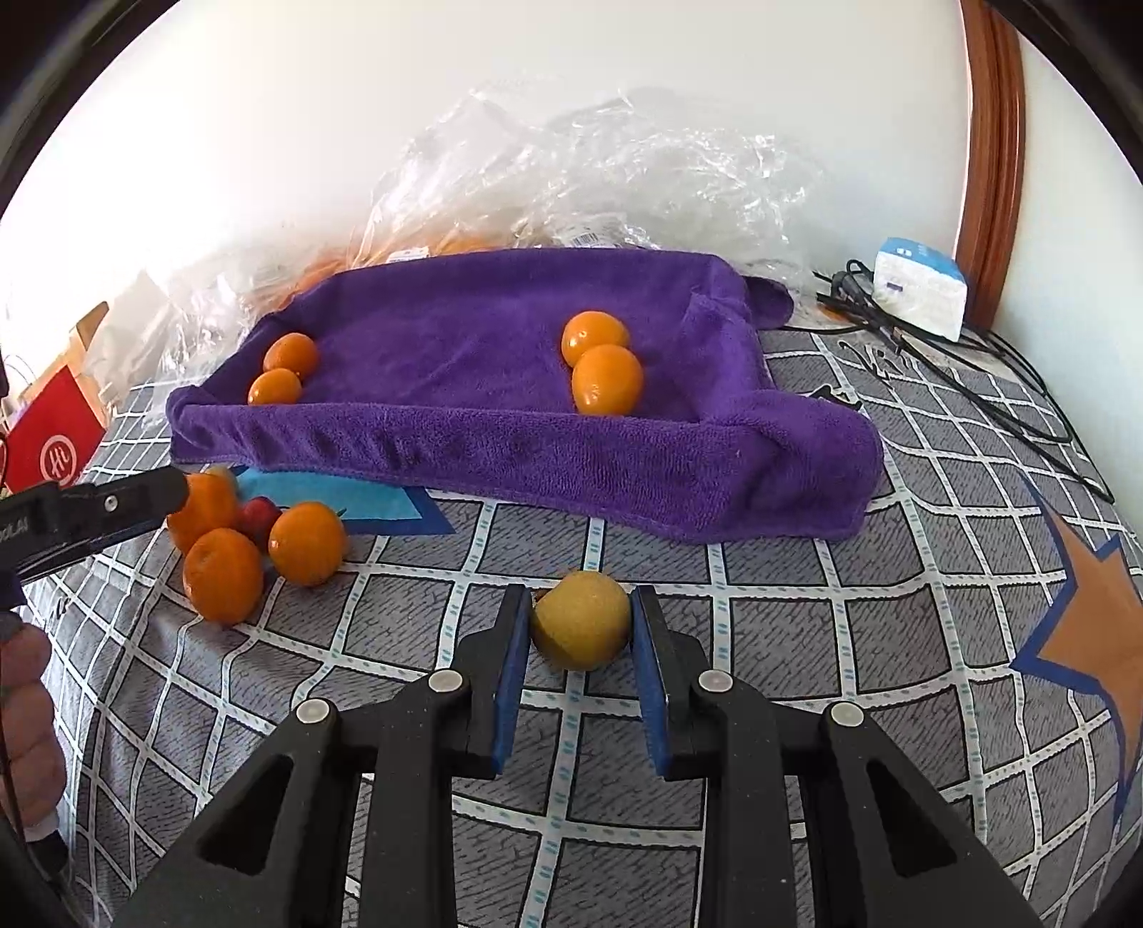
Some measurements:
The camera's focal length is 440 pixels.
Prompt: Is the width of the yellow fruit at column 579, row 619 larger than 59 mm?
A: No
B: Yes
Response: A

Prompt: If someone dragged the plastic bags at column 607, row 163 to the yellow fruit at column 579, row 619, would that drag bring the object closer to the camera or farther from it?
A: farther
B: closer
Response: B

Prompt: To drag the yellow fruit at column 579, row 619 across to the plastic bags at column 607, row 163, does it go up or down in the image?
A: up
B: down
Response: A

